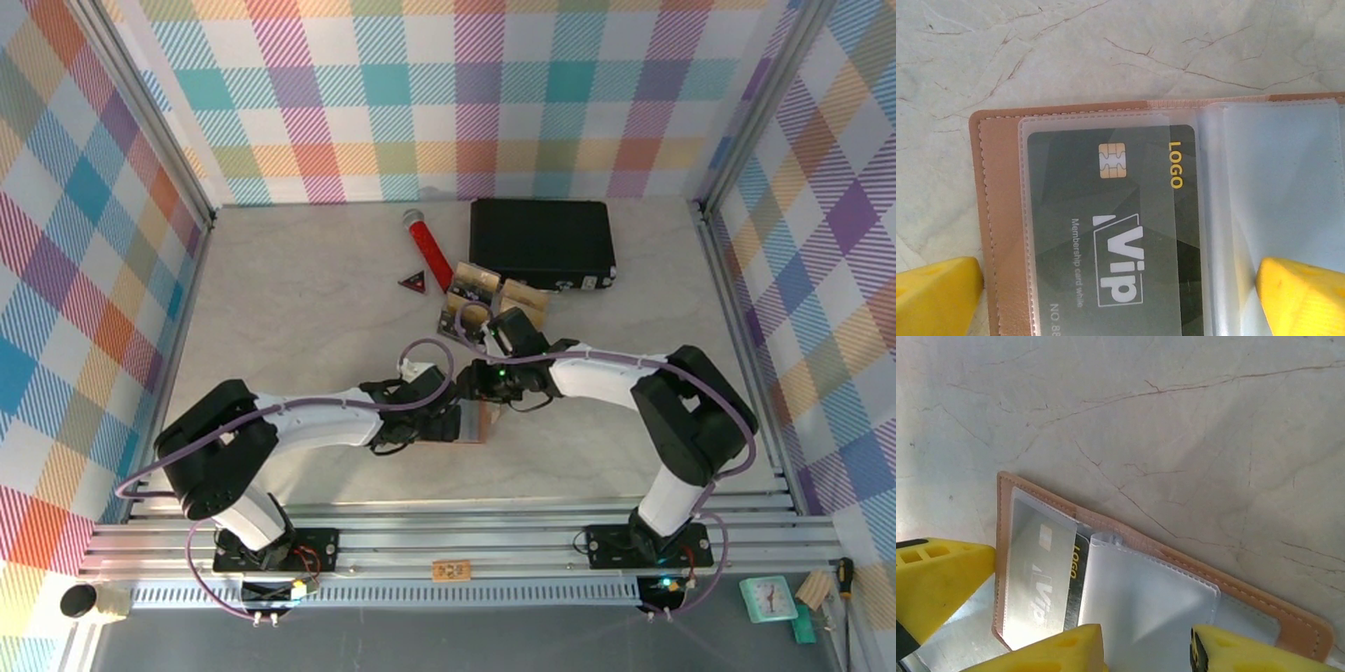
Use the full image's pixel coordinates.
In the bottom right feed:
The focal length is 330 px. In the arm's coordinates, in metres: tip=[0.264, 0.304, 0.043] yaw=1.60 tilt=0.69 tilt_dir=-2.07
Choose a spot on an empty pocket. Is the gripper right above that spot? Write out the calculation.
Empty pocket: at (1145, 600)
Spot straight below the gripper: (1192, 609)
Error right in the picture: about -0.019 m
Error up in the picture: about -0.001 m
Picture right, in the arm's axes = (cos(yaw), sin(yaw)) = (cos(1.60), sin(1.60)) = (-0.029, 1.000)
Picture up, in the arm's axes = (-sin(yaw), cos(yaw)) = (-1.000, -0.029)
Move = error right * picture right + error up * picture up = -0.019 * (-0.029, 1.000) + (-0.001) * (-1.000, -0.029) = (0.002, -0.019) m
New position = tip + move = (0.264, 0.304) + (0.002, -0.019) = (0.266, 0.285) m
Distance to move = sqrt(0.002^2 + (-0.019)^2) = 0.019 m
Lined up (within 0.02 m)? 0.019 < 0.02, so yes
